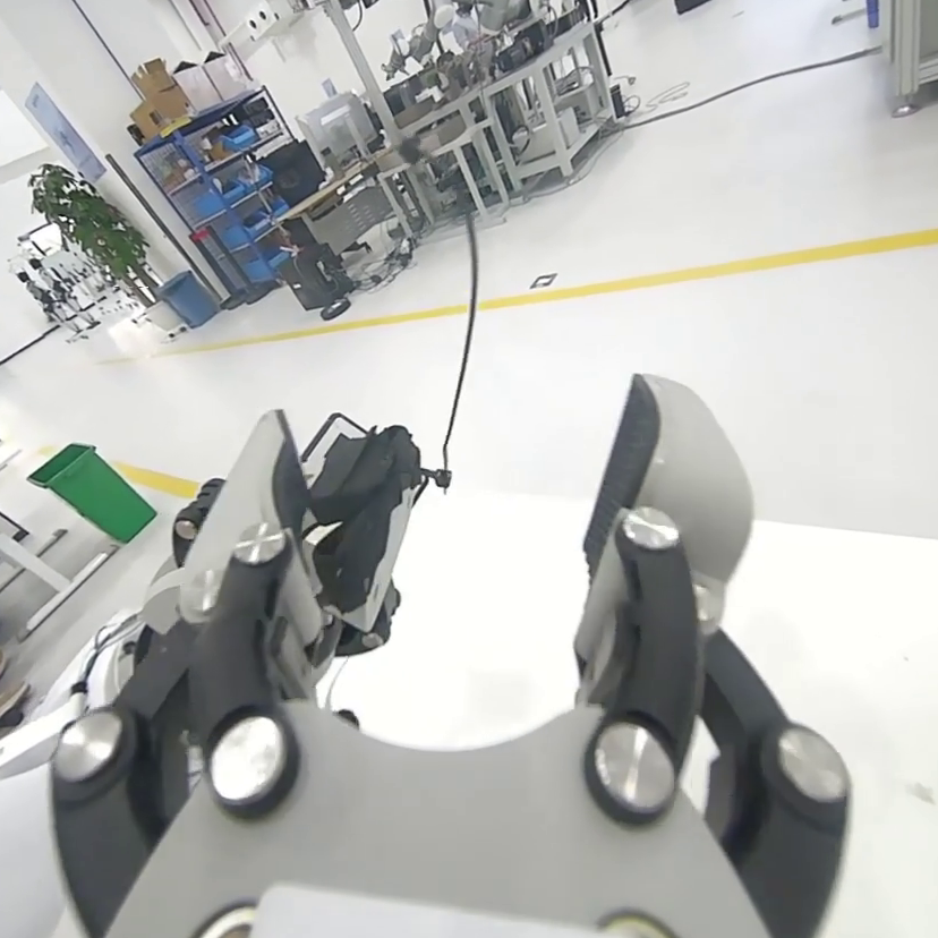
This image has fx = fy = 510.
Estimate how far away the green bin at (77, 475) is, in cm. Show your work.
Actual size ≈ 52.4 cm
Edges: (54, 457), (134, 536)
Apparent size = √((134 - 54)² + (536 - 457)²) = 112 px
Distance from the camera = focal length · actual size / apparent size = 510 · 52.4 / 112 = 238.6 cm
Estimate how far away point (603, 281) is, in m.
2.376
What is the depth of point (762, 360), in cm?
155.2
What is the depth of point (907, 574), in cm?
37.8
